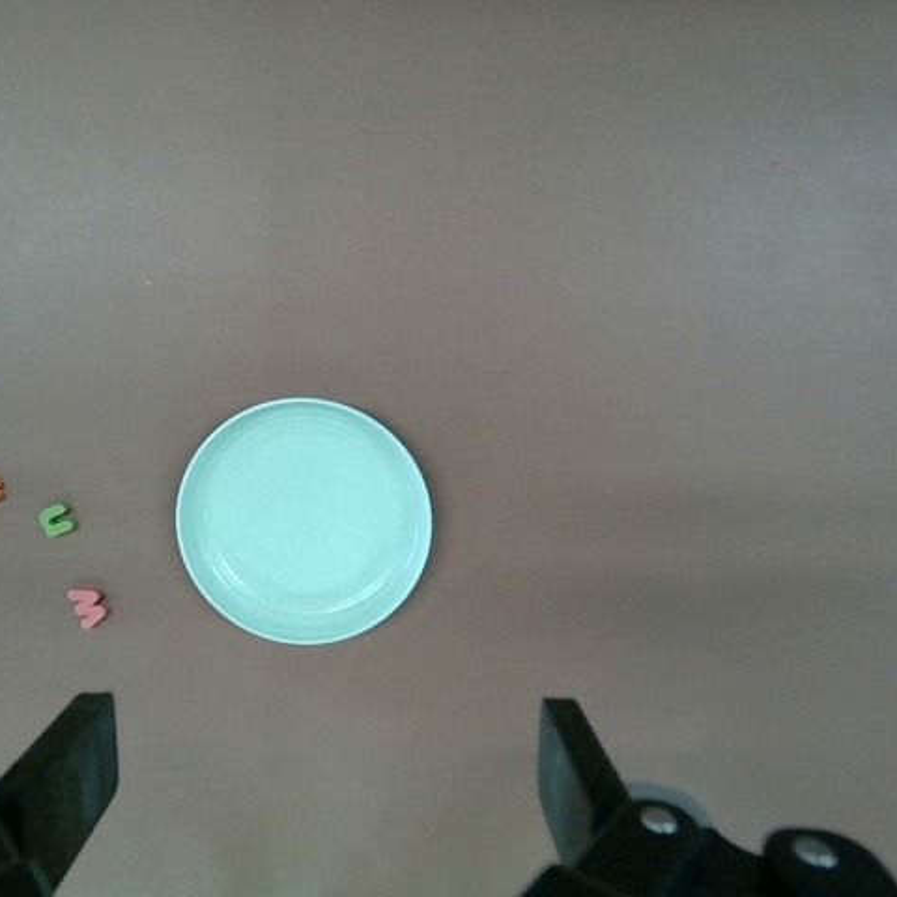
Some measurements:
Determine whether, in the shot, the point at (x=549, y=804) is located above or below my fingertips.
Below
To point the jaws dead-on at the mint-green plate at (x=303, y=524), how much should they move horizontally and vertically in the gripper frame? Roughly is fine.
Left: 5 cm, down: 5 cm
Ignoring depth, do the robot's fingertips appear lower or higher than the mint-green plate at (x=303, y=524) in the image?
Lower
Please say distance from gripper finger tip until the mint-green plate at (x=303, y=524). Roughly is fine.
About 42 cm
